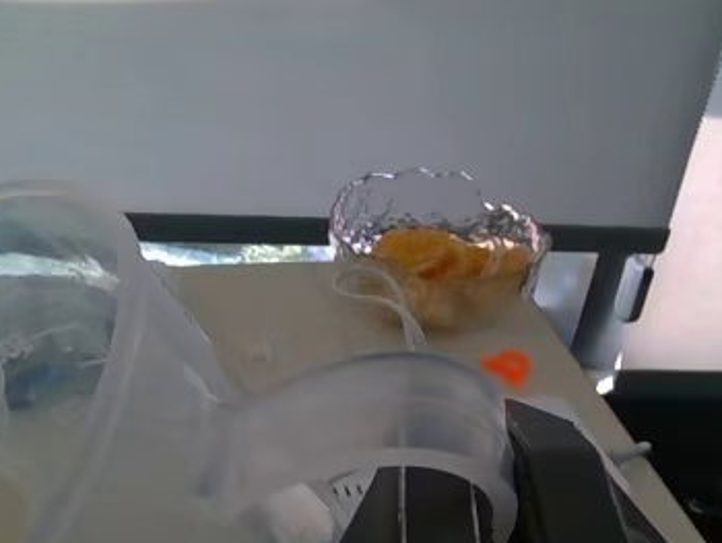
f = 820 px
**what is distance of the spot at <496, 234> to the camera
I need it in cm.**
approximately 68.0cm

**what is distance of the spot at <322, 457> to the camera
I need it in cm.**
approximately 8.0cm

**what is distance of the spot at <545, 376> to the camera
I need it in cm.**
approximately 56.4cm

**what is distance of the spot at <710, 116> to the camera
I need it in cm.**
approximately 86.9cm

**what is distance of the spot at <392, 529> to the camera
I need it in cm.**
approximately 6.7cm

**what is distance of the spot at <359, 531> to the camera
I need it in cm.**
approximately 6.8cm

